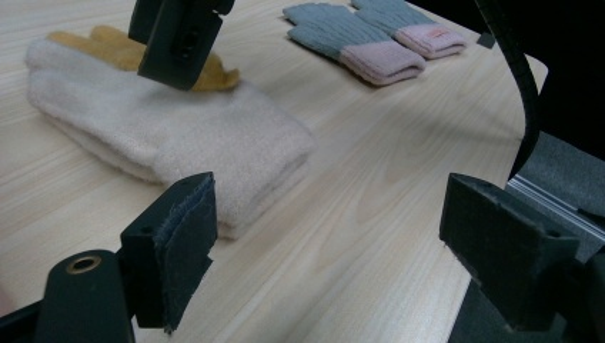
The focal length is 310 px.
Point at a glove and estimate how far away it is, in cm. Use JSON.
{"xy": [177, 135], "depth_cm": 16.4}
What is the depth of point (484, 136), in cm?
26.7
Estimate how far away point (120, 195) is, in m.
0.169
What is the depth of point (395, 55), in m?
0.297
